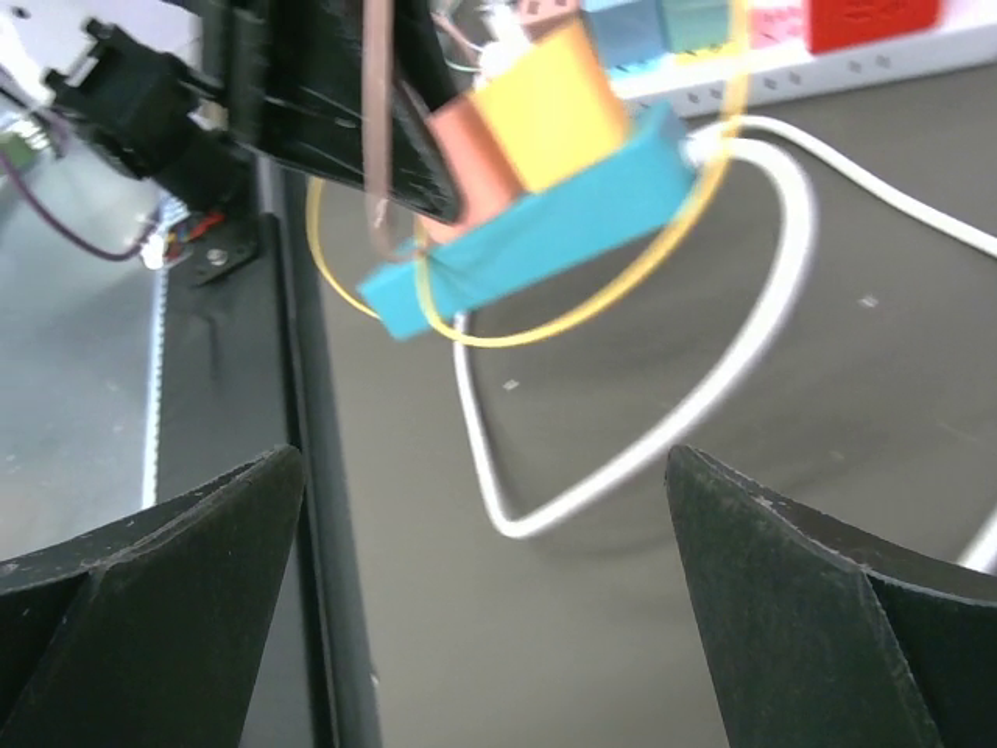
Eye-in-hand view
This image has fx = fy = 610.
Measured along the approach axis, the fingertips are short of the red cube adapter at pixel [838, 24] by 25 cm.
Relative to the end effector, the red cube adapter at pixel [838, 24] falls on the right.
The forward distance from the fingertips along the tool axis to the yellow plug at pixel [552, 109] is 12 cm.
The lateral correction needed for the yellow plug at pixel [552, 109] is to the right.
